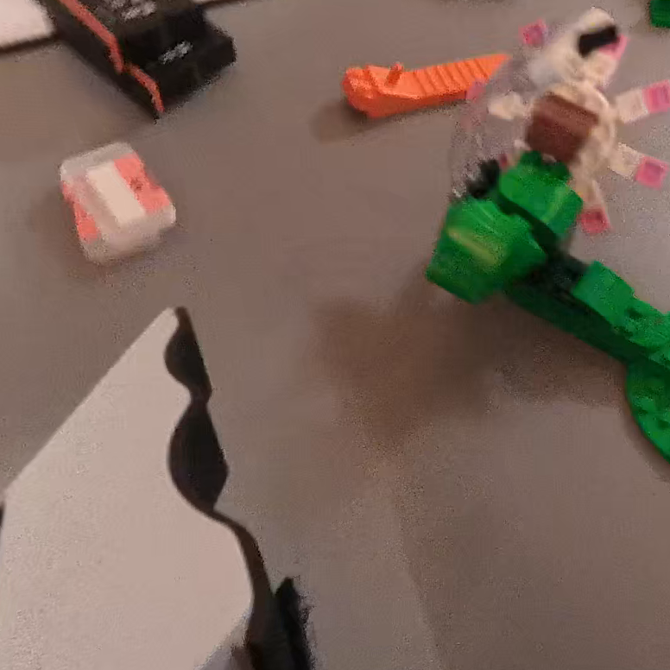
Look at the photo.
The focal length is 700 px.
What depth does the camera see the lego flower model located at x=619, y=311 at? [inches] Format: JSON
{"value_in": 7.9}
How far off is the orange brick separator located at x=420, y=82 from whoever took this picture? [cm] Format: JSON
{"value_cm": 27.2}
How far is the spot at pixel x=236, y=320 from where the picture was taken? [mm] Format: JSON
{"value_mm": 229}
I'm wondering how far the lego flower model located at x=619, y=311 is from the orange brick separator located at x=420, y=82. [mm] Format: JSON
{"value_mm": 125}
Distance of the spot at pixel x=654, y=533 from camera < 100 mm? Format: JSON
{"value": false}
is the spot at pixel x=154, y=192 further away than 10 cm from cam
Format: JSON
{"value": true}
